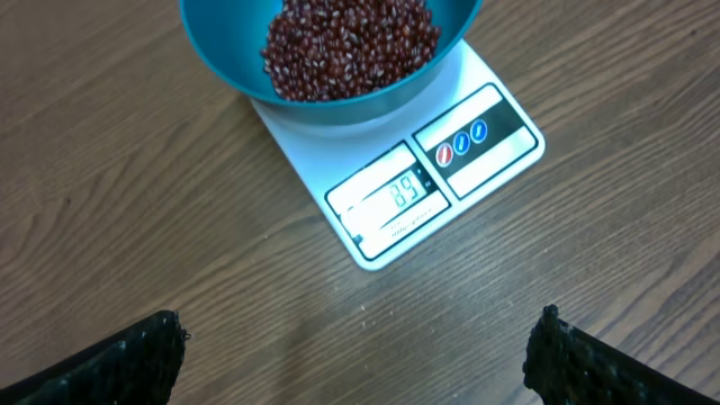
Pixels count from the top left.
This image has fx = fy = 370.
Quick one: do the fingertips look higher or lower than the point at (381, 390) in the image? higher
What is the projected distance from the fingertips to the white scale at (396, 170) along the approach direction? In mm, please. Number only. 162
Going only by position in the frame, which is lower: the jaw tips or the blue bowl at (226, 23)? the jaw tips
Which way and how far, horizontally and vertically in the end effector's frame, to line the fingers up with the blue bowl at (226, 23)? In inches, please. left by 3.3, up by 2.9
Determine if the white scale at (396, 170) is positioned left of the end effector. nope
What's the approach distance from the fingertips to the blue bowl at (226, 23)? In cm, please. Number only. 18.5
